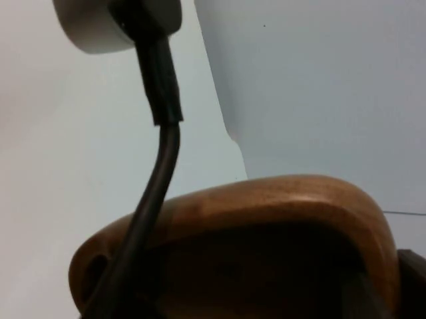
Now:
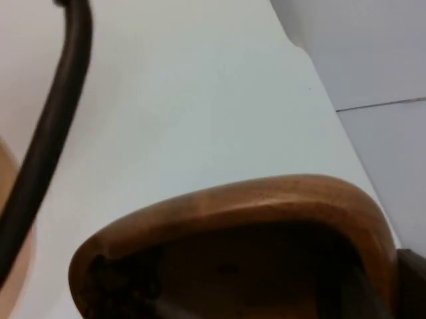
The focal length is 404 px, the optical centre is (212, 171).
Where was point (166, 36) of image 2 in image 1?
[127, 107]
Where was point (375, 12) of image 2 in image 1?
[301, 129]
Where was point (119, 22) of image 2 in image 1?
[89, 86]
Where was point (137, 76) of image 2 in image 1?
[94, 136]
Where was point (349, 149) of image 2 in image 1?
hidden
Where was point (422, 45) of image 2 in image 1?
[333, 164]
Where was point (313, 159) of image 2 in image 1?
hidden
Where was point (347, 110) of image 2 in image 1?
hidden
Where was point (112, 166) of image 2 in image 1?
[49, 218]
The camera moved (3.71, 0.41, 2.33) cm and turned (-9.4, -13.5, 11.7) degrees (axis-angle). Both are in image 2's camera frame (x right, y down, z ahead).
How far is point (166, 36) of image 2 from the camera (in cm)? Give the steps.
Same point in image 1: (127, 107)
Lens distortion: small
Corrected for the turn = (127, 107) rotated by (9.4, 13.5, -11.7) degrees = (204, 49)
Disparity in x = 204 − 166 = 38 px
Pixels from centre = 204 − 212 = -8 px
Depth = (focal length × move right − pixels from centre × move ahead) ÷ disparity = (404 × 3.71 − (-8) × 2.33) ÷ 38 = (1498.84 − (-18.64)) ÷ 38 = 1517.48 ÷ 38 = 39.9 cm
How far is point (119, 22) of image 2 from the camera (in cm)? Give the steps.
Same point in image 1: (89, 86)
Lens distortion: small
Corrected for the turn = (89, 86) rotated by (9.4, 13.5, -11.7) degrees = (163, 37)
Disparity in x = 163 − 119 = 44 px
Pixels from centre = 163 − 212 = -49 px
Depth = (focal length × move right − pixels from centre × move ahead) ÷ disparity = (404 × 3.71 − (-49) × 2.33) ÷ 44 = (1498.84 − (-114.17)) ÷ 44 = 1613.01 ÷ 44 = 36.7 cm
